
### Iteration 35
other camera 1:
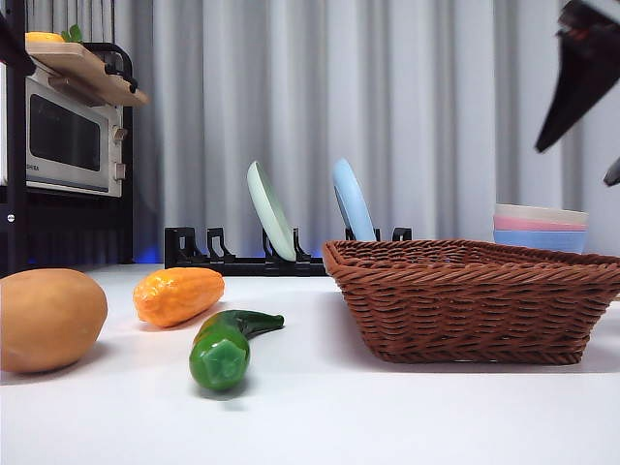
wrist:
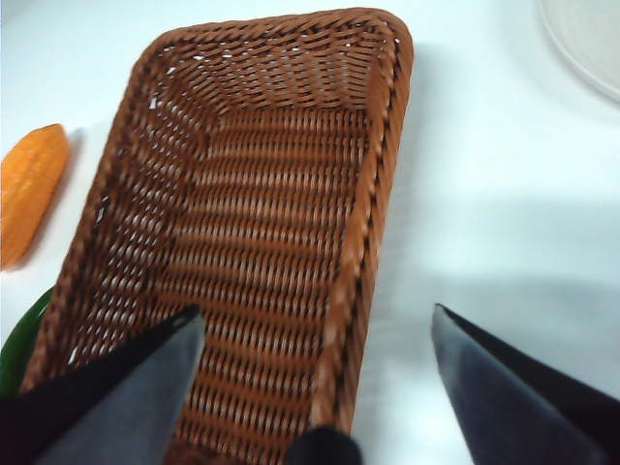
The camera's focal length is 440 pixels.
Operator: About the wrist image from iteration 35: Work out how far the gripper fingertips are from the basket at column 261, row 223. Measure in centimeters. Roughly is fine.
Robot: 18cm

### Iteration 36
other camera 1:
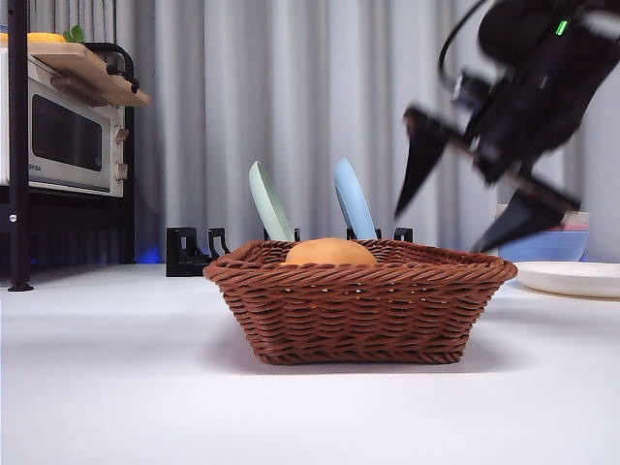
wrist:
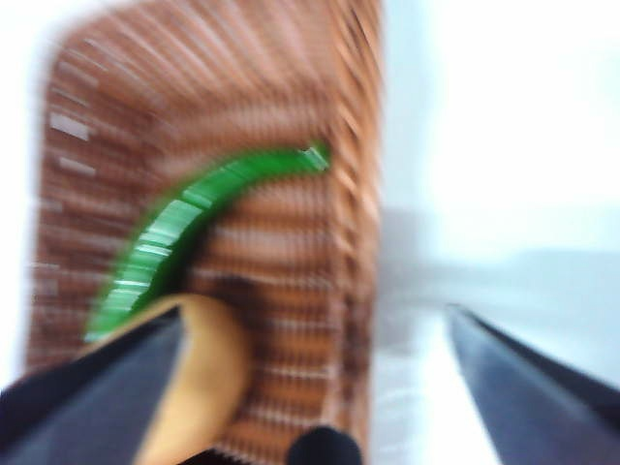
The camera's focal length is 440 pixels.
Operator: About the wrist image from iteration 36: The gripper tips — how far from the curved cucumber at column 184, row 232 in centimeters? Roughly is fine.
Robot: 13cm
